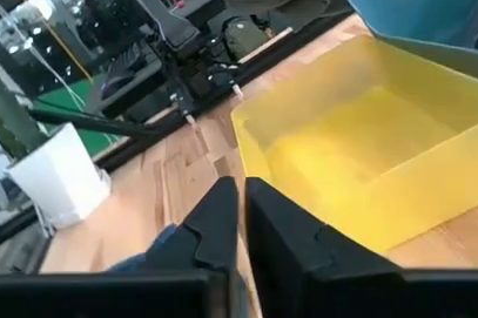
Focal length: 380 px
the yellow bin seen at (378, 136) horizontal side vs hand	right
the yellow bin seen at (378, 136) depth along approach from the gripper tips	266 mm
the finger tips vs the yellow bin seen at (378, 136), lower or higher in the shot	lower
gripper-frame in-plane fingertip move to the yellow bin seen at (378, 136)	right 165 mm; down 92 mm
